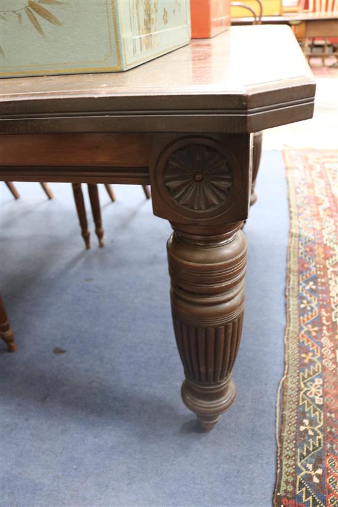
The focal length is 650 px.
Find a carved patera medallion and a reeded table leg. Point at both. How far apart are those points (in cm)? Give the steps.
Carved patera medallion: pixel (198, 177), depth: about 122.5 cm
Reeded table leg: pixel (204, 257), depth: about 132.8 cm
Difference across the image: about 15.2 cm
Depth difference = 132.8 - 122.5 = 10.3 cm
Straight-line distance = sqrt(difference across the image^2 + depth difference^2) = sqrt(15.2^2 + 10.3^2) = 18.4 cm
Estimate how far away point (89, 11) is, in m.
1.275
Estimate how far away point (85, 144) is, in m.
1.253
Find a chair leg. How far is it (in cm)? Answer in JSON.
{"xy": [81, 212], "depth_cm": 235.4}
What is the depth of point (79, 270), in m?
2.361
